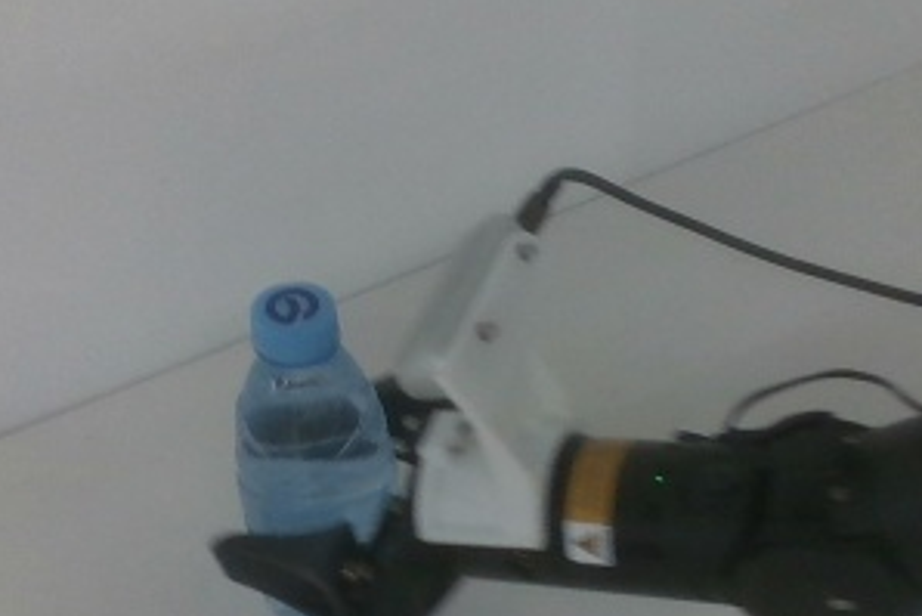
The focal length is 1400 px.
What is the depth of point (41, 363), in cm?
67.3
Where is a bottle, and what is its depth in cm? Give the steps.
Location: (314, 450)
Opposite edges: (315, 286), (315, 530)
Apparent size = 530 - 286 = 244 px
Real size: about 9.2 cm
Depth = focal length * real size / apparent size = 1400 * 9.2 / 244 = 52.8 cm
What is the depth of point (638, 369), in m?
0.701
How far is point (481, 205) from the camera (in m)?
0.758
